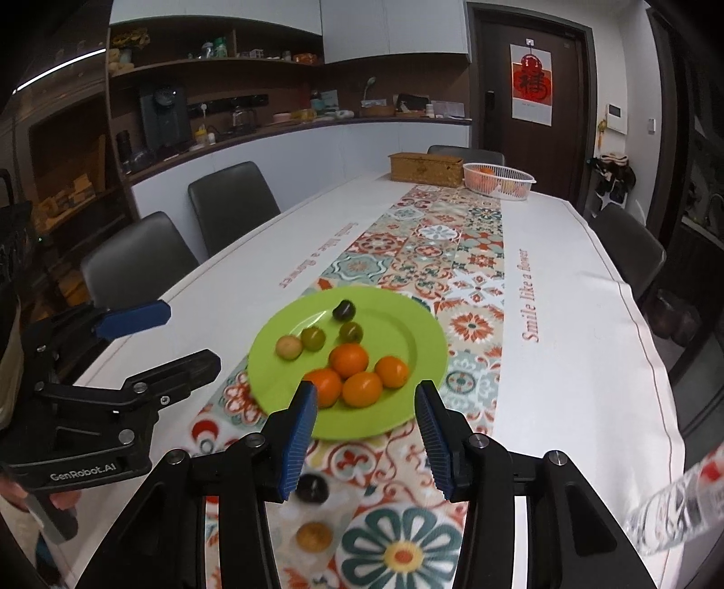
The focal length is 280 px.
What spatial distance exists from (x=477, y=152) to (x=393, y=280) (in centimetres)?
100.5

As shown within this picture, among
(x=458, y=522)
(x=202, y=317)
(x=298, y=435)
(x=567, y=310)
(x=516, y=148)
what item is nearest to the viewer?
(x=298, y=435)

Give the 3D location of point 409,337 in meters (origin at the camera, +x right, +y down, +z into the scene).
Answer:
(0.050, 0.029, 0.320)

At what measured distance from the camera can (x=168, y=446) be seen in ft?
0.72

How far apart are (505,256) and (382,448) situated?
0.42m

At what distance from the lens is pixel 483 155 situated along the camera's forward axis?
1021mm

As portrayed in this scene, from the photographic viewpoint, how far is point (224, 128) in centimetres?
124.7

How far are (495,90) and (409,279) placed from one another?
217.6 cm

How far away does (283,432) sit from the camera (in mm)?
82

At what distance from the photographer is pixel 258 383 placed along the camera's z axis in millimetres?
269

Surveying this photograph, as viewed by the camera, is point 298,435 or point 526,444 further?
point 526,444

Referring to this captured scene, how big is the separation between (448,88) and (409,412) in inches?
86.16

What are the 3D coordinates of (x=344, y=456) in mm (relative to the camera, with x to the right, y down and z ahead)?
(-19, 128, 224)

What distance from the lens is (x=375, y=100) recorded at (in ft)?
5.66

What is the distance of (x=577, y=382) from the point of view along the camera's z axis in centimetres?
25.5

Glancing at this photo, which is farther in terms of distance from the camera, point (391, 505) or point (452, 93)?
point (452, 93)

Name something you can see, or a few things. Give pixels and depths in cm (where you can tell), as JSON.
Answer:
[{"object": "tan fruit", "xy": [313, 537], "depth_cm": 14.9}, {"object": "clear plastic bottle", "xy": [674, 508]}, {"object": "green plate", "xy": [421, 354], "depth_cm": 29.3}, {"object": "dark fruit", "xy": [311, 488], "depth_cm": 18.2}]

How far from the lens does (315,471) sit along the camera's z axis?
0.21m
